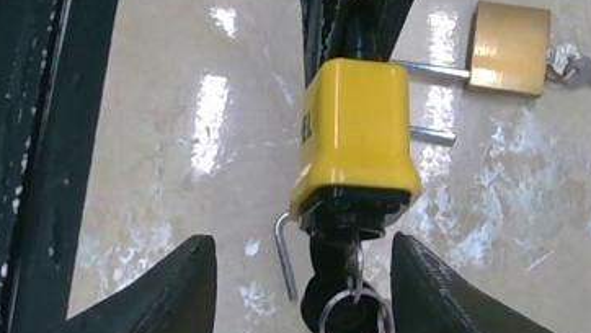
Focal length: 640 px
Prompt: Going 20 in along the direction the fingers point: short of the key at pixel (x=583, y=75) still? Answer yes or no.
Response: no

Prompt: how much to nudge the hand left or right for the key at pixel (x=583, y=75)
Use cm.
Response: 17.0 right

